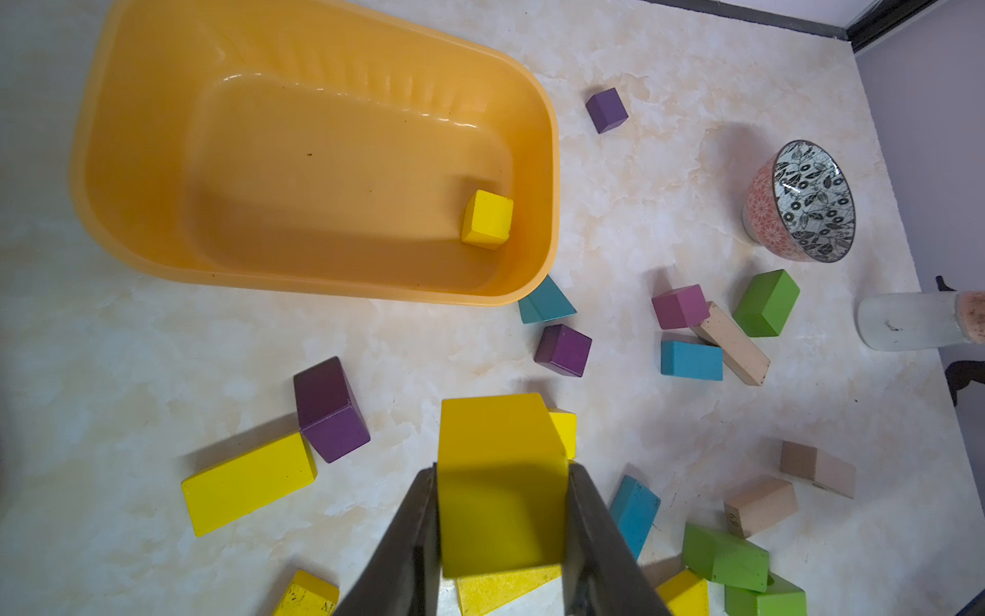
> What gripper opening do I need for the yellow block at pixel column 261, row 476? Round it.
About 3 cm.
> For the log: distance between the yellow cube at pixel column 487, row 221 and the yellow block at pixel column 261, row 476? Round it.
About 20 cm.
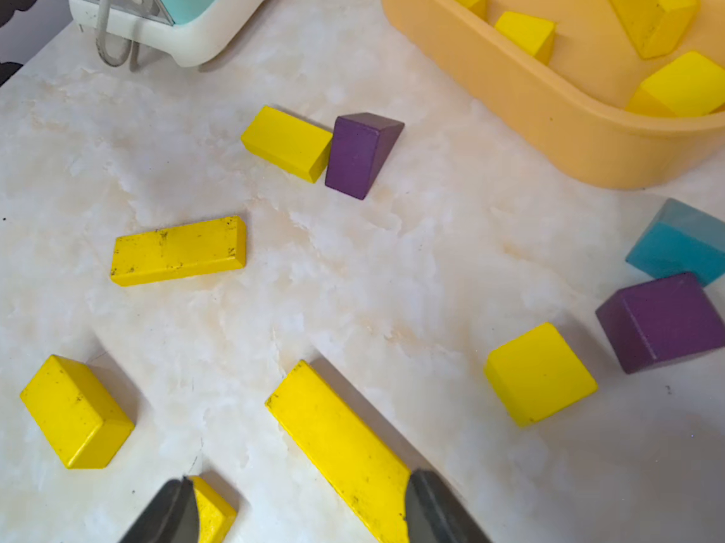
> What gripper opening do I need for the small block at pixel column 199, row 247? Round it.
About 3 cm.
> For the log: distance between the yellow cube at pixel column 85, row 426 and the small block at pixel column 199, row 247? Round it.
About 11 cm.
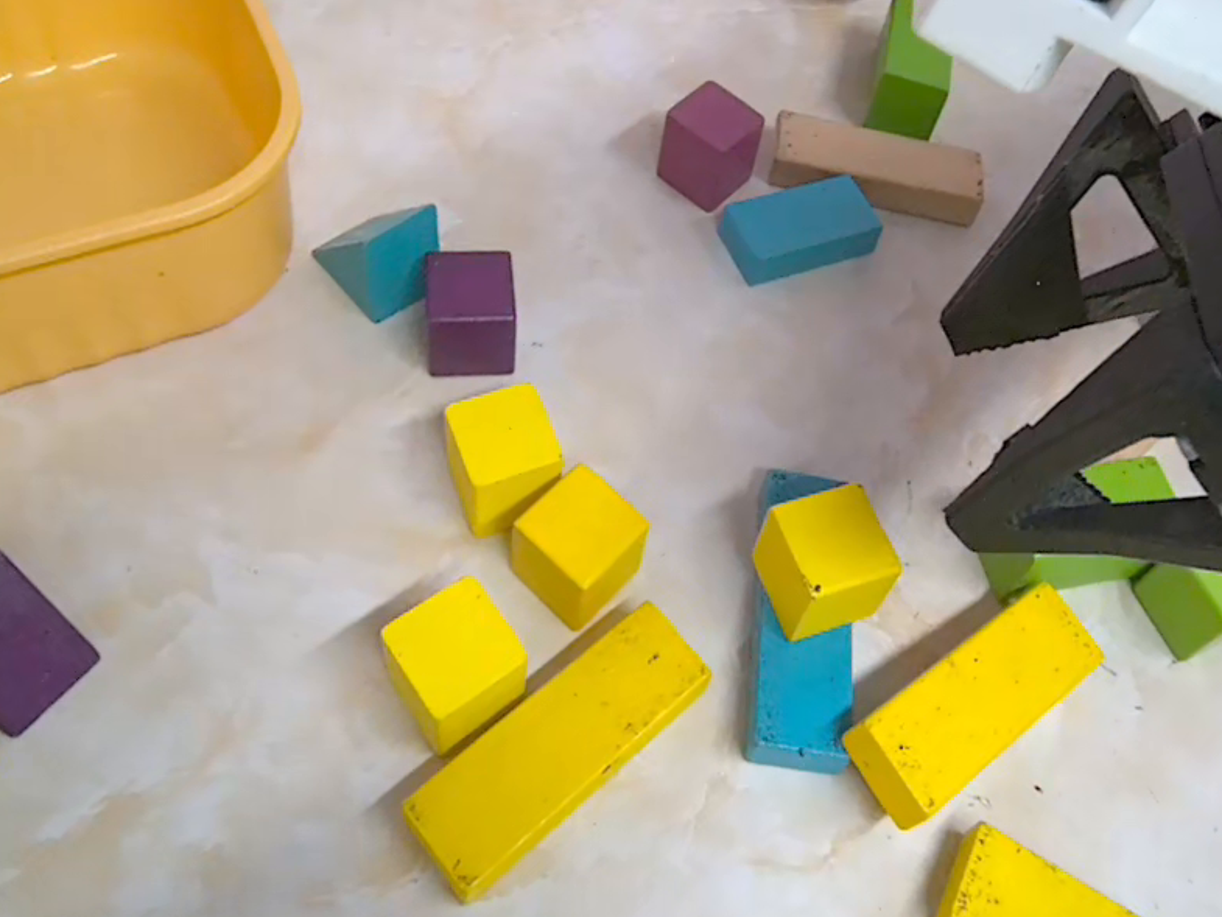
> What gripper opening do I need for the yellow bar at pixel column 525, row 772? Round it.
About 3 cm.
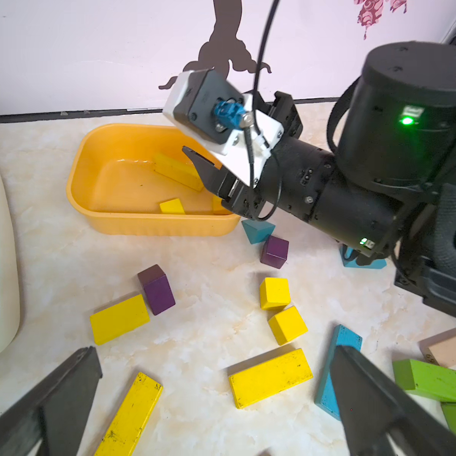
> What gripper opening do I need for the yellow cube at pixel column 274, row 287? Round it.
About 4 cm.
